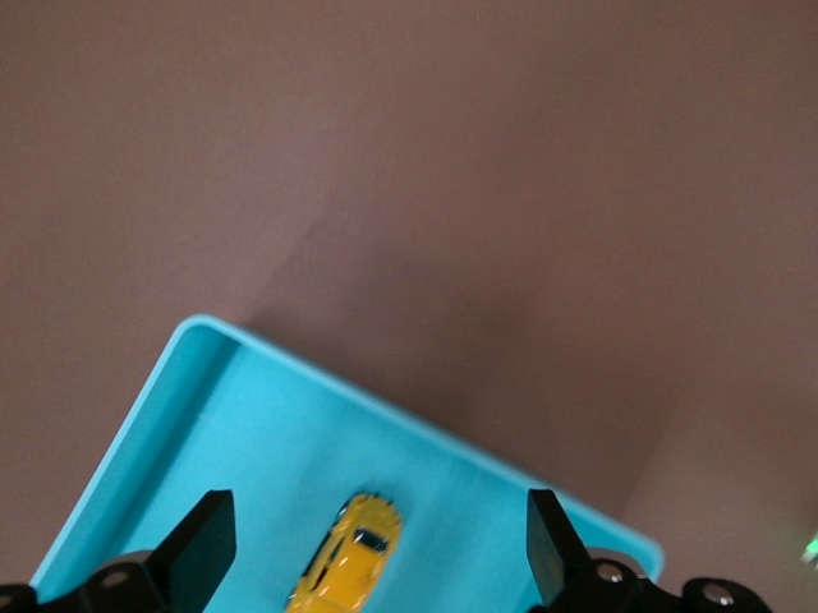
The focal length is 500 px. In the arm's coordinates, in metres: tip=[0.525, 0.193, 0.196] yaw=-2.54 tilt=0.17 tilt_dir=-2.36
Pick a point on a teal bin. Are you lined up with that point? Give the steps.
Teal bin: pixel (231, 414)
Where the gripper would land: (354, 382)
Gap right in the image: about -0.087 m
Gap up in the image: about -0.018 m
Image right, in the arm's axes = (cos(yaw), sin(yaw)) = (cos(-2.54), sin(-2.54)) = (-0.824, -0.566)
Image up, in the arm's axes = (-sin(yaw), cos(yaw)) = (0.566, -0.824)
Move = gap right * image right + gap up * image up = -0.087 * (-0.824, -0.566) + (-0.018) * (0.566, -0.824) = (0.061, 0.064) m
Target = tip + move = (0.525, 0.193) + (0.061, 0.064) = (0.586, 0.257) m
Distance to move = sqrt(0.061^2 + 0.064^2) = 0.088 m
Lined up (within 0.02 m)? 0.088 >= 0.02, so no
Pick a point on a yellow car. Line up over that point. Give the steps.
Yellow car: pixel (336, 584)
Where the gripper would land: (354, 382)
Gap right in the image: about -0.016 m
Gap up in the image: about -0.124 m
Image right, in the arm's axes = (cos(yaw), sin(yaw)) = (cos(-2.54), sin(-2.54)) = (-0.824, -0.566)
Image up, in the arm's axes = (-sin(yaw), cos(yaw)) = (0.566, -0.824)
Move = gap right * image right + gap up * image up = -0.016 * (-0.824, -0.566) + (-0.124) * (0.566, -0.824) = (-0.057, 0.111) m
Target = tip + move = (0.525, 0.193) + (-0.057, 0.111) = (0.468, 0.304) m
Distance to move = sqrt((-0.057)^2 + 0.111^2) = 0.125 m
Already lined up (within 0.02 m)? 0.125 >= 0.02, so no
